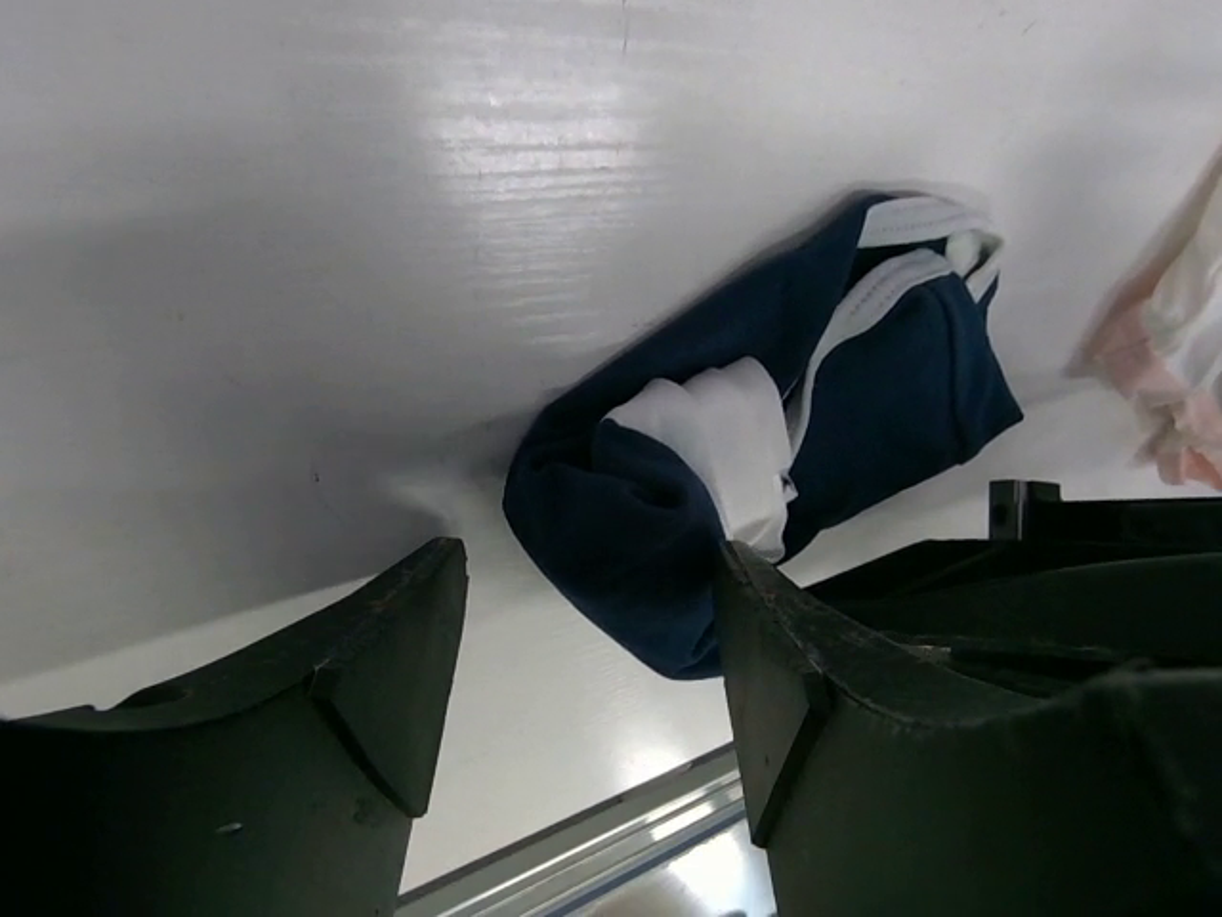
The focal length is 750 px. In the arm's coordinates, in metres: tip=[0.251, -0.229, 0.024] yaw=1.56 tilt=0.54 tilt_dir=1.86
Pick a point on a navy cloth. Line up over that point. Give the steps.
Navy cloth: at (608, 511)
Going straight down, the gripper lands at: (587, 550)
Gap right in the image ~ 0.003 m
Gap up in the image ~ 0.013 m
Image right, in the arm's axes = (cos(yaw), sin(yaw)) = (cos(1.56), sin(1.56)) = (0.011, 1.000)
Image up, in the arm's axes = (-sin(yaw), cos(yaw)) = (-1.000, 0.011)
Move = gap right * image right + gap up * image up = 0.003 * (0.011, 1.000) + 0.013 * (-1.000, 0.011) = (-0.013, 0.003) m
Target = tip + move = (0.251, -0.229) + (-0.013, 0.003) = (0.238, -0.226) m
Distance to move = sqrt((-0.013)**2 + 0.003**2) = 0.013 m
Already lined up (within 0.02 m)? 0.013 < 0.02, so yes
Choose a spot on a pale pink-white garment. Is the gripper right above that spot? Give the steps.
Pale pink-white garment: at (1156, 344)
Going straight down, the gripper lands at: (587, 550)
Gap right in the image ~ 0.198 m
Gap up in the image ~ -0.015 m, ignoring height (the point only appears above the landing spot because of the viewpoint)
Image right, in the arm's axes = (cos(yaw), sin(yaw)) = (cos(1.56), sin(1.56)) = (0.011, 1.000)
Image up, in the arm's axes = (-sin(yaw), cos(yaw)) = (-1.000, 0.011)
Move = gap right * image right + gap up * image up = 0.198 * (0.011, 1.000) + (-0.015) * (-1.000, 0.011) = (0.017, 0.198) m
Target = tip + move = (0.251, -0.229) + (0.017, 0.198) = (0.268, -0.031) m
Distance to move = sqrt(0.017**2 + 0.198**2) = 0.199 m
Lined up (within 0.02 m)? 0.199 >= 0.02, so no
